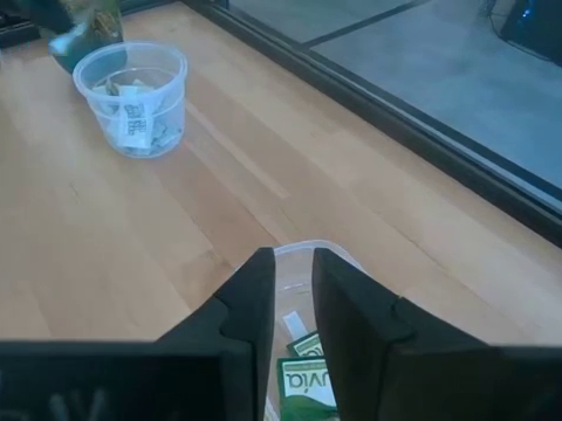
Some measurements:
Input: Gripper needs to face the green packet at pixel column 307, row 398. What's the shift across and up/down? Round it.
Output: 2 cm right, 14 cm down
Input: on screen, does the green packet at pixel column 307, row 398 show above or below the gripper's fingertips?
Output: below
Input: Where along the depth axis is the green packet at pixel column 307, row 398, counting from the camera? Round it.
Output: approx. 24 cm
